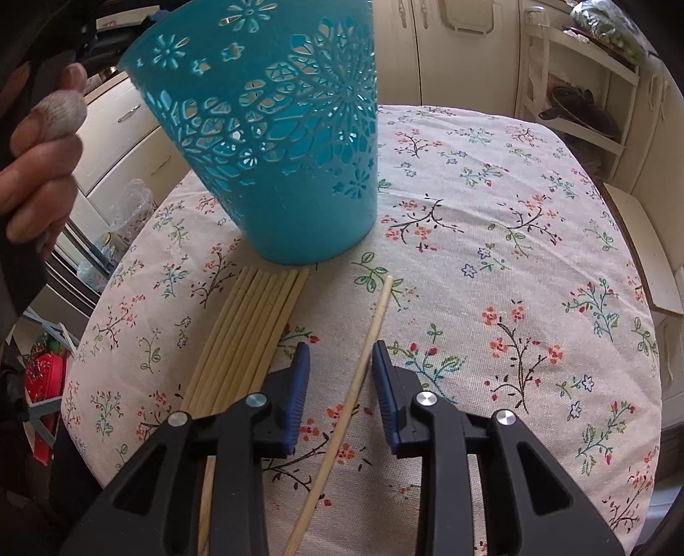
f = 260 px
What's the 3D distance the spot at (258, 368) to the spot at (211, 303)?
0.064 m
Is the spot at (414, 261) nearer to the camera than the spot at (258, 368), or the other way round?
the spot at (258, 368)
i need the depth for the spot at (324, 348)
0.136 m
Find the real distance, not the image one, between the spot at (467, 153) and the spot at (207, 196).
0.272 m
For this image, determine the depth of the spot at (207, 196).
0.247 m
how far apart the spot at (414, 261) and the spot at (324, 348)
0.075 m
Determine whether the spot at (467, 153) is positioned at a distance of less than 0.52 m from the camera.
yes
